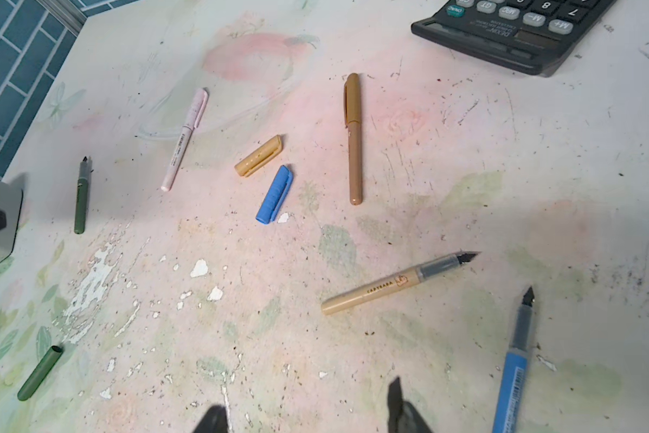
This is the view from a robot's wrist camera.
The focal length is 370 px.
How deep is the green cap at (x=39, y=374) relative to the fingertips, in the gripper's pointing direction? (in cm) ~22 cm
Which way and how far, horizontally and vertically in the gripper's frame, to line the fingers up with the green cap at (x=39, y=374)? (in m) 0.28 m left, 0.24 m down
